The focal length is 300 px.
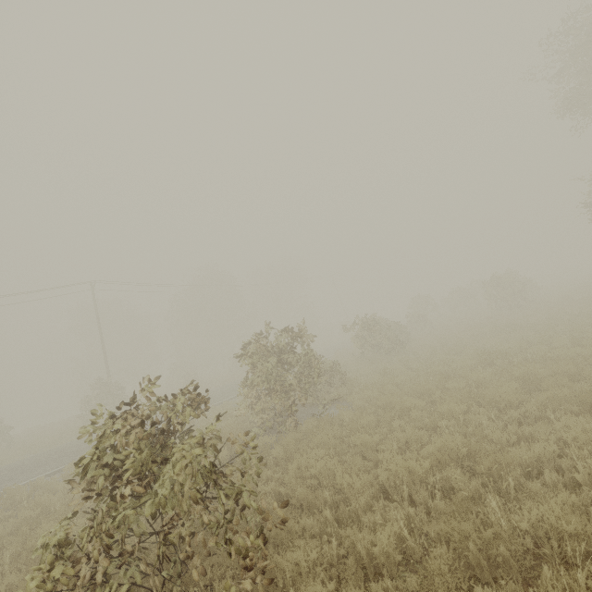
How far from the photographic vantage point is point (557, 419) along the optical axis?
19.5ft

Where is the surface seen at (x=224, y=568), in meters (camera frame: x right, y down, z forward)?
(-1.07, 4.05, 4.40)

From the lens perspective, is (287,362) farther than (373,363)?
No

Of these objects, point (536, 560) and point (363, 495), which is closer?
point (536, 560)

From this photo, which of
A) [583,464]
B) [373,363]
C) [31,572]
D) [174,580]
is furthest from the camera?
[373,363]

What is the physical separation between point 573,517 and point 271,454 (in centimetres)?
673

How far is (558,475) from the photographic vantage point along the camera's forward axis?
4406 mm

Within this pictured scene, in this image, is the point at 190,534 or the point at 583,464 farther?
the point at 583,464

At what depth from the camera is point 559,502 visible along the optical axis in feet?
11.9

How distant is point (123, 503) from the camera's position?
395 centimetres

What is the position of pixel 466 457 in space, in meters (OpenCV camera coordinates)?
(3.19, 3.02, 5.54)

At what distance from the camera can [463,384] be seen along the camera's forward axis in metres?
8.96

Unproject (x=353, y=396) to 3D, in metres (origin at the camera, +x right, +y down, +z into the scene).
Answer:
(2.17, 3.76, 11.09)

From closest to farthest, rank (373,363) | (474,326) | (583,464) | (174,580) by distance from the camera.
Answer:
(174,580) < (583,464) < (373,363) < (474,326)

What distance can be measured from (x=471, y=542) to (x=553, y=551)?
96cm

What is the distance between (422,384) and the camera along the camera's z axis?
9.62m

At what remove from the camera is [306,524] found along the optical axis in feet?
15.8

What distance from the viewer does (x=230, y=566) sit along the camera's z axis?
422 cm

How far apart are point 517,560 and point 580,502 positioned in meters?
1.08
